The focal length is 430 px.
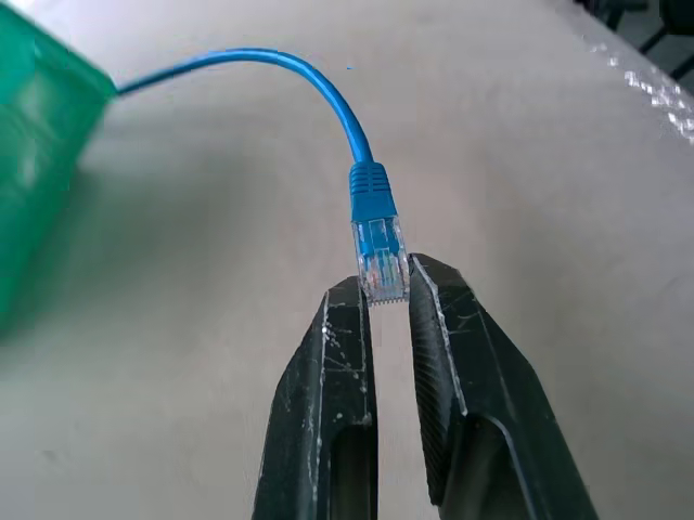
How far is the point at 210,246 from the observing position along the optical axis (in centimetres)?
15.2

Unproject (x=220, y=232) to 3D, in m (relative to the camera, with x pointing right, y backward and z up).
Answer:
(-0.047, -0.157, 0.011)

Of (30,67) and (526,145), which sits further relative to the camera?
(526,145)

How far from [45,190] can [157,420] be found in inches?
3.98

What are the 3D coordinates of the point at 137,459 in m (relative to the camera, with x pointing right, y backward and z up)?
(-0.051, -0.103, -0.048)

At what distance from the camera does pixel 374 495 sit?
0.064m

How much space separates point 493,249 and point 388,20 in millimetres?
217

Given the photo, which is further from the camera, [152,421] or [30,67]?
[30,67]

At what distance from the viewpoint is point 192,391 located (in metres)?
0.114

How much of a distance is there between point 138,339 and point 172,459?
4.1cm

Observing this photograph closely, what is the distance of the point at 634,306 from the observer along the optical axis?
122mm

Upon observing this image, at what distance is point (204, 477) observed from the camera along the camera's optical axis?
0.098 metres

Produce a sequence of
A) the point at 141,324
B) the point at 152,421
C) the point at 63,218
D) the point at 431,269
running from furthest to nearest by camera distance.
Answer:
the point at 63,218
the point at 141,324
the point at 152,421
the point at 431,269

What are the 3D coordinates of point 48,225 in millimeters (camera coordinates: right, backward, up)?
(-115, -163, 14)

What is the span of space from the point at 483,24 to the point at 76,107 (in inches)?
9.55

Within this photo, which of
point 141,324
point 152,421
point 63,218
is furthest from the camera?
point 63,218

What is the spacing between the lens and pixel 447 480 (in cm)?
6.5

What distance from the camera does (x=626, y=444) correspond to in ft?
0.305

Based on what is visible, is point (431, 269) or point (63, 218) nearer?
point (431, 269)

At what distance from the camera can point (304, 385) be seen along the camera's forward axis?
0.064 metres

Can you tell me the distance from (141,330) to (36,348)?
1.25 inches

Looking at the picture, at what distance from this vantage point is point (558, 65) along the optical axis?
230 millimetres
